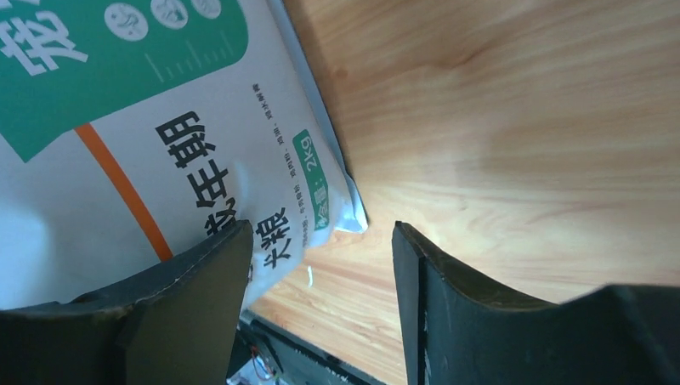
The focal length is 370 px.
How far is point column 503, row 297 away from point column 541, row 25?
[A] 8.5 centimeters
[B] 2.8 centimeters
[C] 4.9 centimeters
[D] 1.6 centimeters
A
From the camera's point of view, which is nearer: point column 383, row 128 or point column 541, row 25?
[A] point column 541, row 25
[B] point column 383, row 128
A
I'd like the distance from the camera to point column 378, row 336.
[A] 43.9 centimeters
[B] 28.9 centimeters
B
